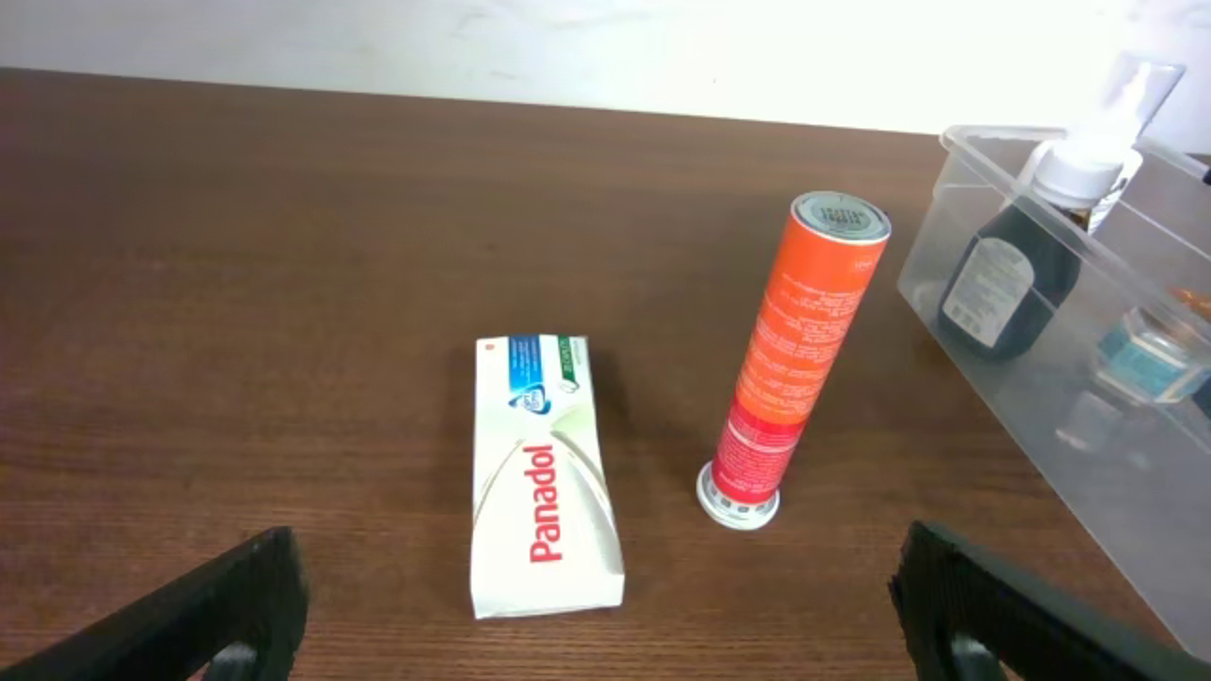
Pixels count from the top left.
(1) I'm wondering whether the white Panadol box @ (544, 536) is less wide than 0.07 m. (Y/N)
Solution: Y
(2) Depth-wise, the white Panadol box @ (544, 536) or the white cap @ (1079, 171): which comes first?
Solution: The white Panadol box
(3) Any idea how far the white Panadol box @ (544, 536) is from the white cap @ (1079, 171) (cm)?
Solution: 28.4 cm
